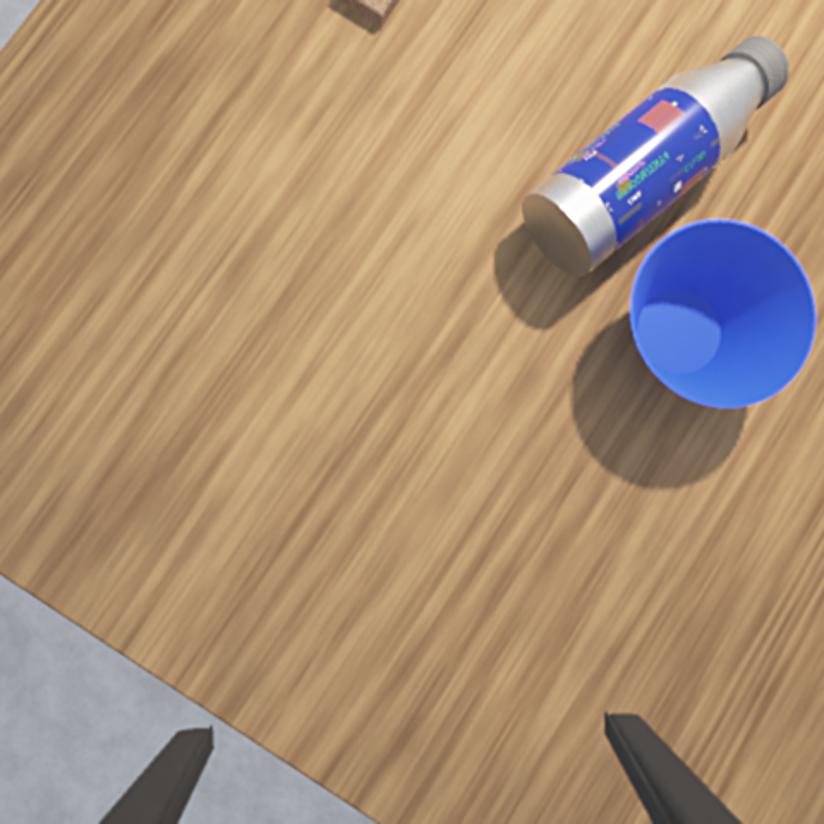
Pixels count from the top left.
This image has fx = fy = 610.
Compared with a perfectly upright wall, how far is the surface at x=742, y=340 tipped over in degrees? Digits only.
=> 27
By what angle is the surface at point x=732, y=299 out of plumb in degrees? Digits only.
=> 27
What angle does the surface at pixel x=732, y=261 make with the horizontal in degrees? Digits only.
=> 64
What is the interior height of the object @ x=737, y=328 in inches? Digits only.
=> 1.6
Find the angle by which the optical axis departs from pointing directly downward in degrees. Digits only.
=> 5
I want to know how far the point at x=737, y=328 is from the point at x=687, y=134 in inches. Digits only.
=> 3.7
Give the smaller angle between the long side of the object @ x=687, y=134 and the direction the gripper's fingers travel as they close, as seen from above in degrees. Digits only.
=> 39
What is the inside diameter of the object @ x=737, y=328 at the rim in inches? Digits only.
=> 3.1
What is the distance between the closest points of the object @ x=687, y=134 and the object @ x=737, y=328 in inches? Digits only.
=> 0.6
